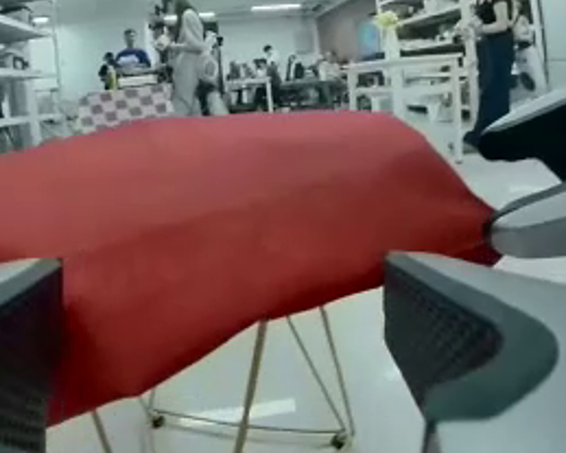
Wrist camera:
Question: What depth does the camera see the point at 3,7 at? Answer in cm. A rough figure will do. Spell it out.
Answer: Two hundred eight centimetres.

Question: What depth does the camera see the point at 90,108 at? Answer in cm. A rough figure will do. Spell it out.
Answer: One hundred ninety-two centimetres.

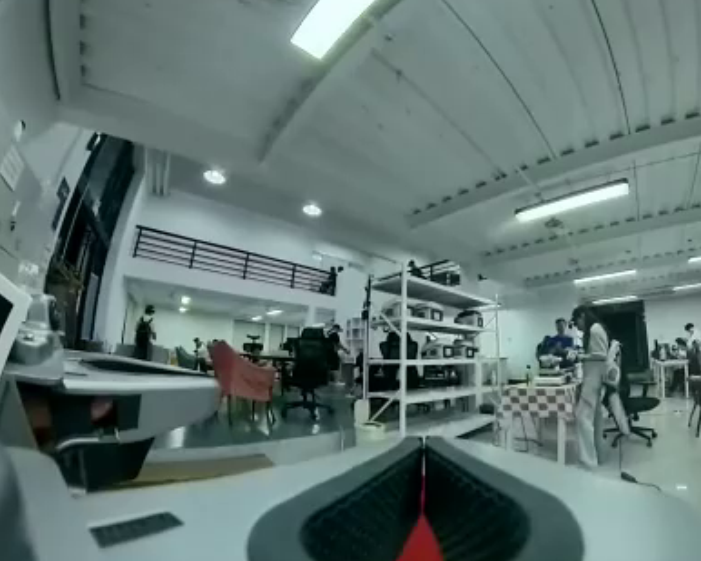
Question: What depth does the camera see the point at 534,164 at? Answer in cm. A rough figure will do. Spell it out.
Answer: Two hundred twenty-nine centimetres.

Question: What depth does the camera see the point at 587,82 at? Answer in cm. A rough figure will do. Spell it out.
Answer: One hundred thirty-one centimetres.

